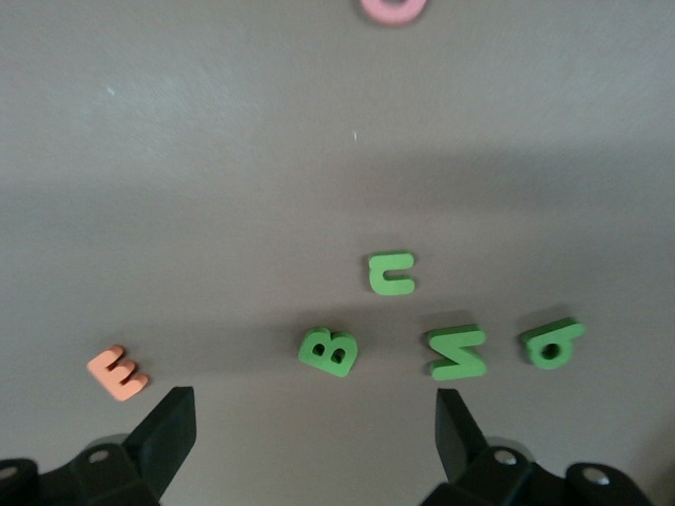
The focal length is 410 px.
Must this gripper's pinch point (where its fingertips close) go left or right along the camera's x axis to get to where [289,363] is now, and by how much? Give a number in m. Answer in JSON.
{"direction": "left", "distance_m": 0.021}

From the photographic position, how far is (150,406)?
0.844ft

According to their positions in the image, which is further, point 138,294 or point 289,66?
point 138,294

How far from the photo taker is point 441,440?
142mm

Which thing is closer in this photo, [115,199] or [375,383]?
[115,199]

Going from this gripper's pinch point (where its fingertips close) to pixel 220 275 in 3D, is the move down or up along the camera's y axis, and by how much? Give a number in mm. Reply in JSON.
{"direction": "up", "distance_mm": 52}

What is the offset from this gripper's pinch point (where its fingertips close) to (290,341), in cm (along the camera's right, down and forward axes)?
(-2.0, -1.2, 8.0)

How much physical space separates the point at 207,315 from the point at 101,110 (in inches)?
4.84

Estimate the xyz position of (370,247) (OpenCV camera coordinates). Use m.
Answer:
(0.017, -0.006, 0.228)

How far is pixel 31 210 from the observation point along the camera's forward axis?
224 mm

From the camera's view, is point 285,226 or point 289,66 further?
point 285,226

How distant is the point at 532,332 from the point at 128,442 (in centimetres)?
21.3

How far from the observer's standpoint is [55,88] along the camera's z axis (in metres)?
0.206

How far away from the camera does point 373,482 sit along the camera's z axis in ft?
0.891

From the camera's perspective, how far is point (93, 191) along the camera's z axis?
0.724ft

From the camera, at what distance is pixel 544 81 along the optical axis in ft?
0.671

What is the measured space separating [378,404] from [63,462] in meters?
0.213

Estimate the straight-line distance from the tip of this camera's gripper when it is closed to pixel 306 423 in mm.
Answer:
105

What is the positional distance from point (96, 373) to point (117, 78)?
0.168m

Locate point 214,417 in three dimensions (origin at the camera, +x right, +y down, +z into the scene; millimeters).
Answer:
(-80, 102, 259)

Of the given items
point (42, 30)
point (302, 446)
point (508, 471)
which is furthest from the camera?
point (302, 446)

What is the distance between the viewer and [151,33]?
19.9 cm

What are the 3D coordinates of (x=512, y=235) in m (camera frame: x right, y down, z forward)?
(0.095, -0.012, 0.226)

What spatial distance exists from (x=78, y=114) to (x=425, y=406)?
257 mm

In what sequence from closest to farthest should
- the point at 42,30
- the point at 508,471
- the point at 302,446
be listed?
the point at 508,471 → the point at 42,30 → the point at 302,446

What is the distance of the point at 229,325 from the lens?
0.792 feet

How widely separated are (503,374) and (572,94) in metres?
0.162
